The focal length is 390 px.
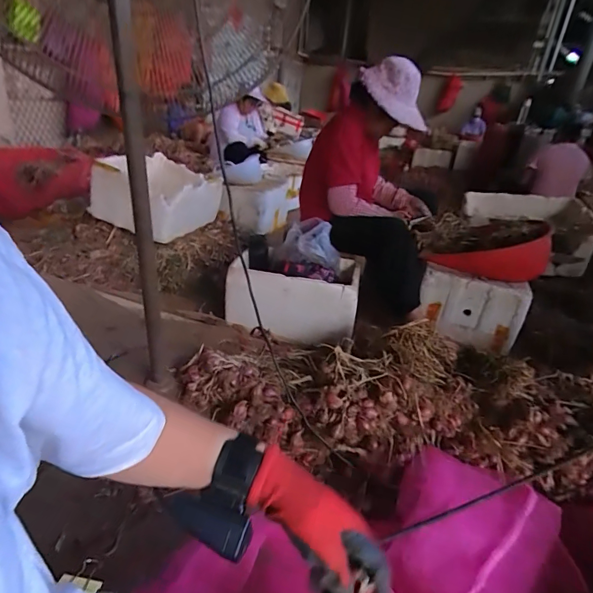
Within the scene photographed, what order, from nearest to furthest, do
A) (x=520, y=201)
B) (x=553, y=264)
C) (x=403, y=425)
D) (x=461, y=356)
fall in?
(x=403, y=425)
(x=461, y=356)
(x=553, y=264)
(x=520, y=201)

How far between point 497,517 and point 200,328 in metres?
1.145

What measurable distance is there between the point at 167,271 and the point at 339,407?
124.1 cm

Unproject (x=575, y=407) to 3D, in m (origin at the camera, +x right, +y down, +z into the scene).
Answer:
(0.665, 0.264, 0.931)

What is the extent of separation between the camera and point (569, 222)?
215.5 cm

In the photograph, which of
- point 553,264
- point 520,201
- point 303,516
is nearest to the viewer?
point 303,516

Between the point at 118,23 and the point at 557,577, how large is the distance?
3.954ft

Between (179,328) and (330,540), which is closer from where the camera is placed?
(330,540)

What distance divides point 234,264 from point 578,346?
1.565m

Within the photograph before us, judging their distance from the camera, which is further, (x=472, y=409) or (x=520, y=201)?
(x=520, y=201)

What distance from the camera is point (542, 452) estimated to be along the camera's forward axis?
87.7 centimetres

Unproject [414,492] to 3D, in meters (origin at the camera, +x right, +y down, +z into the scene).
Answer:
(0.239, 0.397, 0.793)

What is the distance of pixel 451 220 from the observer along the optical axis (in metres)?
1.874

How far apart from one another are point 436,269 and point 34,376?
1644mm

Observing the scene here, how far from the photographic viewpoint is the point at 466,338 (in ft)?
5.566

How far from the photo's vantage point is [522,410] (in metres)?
0.944

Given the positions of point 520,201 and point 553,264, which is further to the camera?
point 520,201

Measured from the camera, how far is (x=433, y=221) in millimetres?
1905

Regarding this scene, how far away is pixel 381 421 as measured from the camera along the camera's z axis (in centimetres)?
94.3

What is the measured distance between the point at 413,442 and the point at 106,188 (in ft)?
5.862

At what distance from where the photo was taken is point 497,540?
27.43 inches

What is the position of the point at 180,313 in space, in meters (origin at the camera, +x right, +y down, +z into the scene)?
(-0.484, 0.069, 1.625)

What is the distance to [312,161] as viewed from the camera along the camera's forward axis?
1607 millimetres
